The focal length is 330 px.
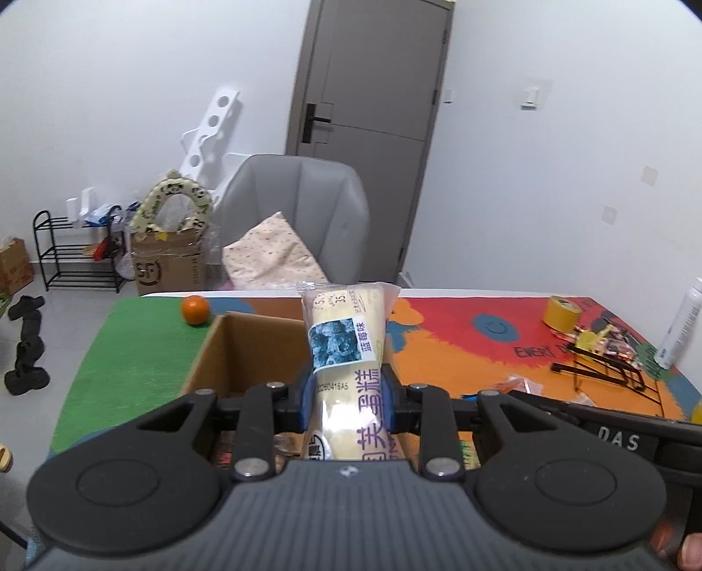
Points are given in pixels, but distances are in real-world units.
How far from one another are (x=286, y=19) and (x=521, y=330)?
1901mm

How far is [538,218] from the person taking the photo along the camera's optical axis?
1.100 meters

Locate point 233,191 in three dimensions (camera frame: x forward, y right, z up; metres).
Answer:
(0.936, -0.354, 0.316)

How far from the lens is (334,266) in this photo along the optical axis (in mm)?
1059

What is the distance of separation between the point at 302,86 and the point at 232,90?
397 millimetres

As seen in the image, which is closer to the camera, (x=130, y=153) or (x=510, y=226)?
(x=510, y=226)

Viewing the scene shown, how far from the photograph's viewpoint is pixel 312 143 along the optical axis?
5.745 feet

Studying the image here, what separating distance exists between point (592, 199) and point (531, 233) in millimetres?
323

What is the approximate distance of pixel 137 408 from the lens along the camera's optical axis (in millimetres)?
280

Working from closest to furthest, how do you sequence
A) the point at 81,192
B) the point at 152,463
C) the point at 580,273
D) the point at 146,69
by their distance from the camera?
the point at 152,463
the point at 580,273
the point at 146,69
the point at 81,192

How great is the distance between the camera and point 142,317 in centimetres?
41.3

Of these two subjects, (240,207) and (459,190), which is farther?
(459,190)

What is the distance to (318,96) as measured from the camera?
161.4 centimetres

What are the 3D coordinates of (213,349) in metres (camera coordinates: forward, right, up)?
(0.261, -0.115, -0.047)

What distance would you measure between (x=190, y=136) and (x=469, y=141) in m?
1.488

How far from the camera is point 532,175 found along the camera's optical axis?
3.629 ft

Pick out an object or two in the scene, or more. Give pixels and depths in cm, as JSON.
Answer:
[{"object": "long cream cake packet", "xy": [345, 351], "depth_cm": 14.3}, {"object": "cardboard box", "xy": [246, 346], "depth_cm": 30.3}]

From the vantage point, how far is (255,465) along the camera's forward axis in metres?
0.060
